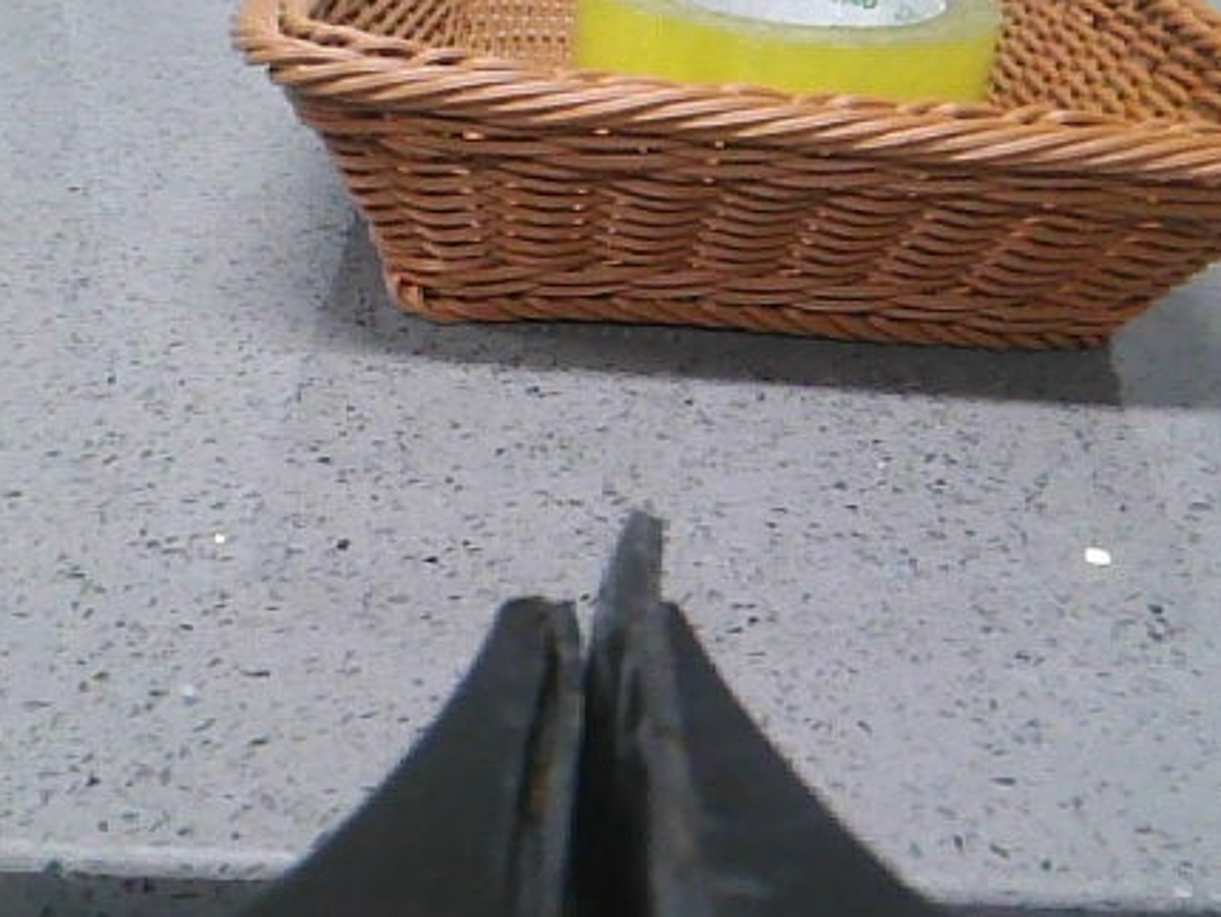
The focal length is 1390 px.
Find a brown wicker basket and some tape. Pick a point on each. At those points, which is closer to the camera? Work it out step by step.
Brown wicker basket: pixel (529, 188), depth: about 28.0 cm
Tape: pixel (725, 35), depth: about 31.6 cm
Compare the depths: 28.0 < 31.6
Closer to the camera: brown wicker basket
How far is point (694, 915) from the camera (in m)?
0.066
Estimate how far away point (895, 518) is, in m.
0.263
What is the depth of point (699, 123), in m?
0.263
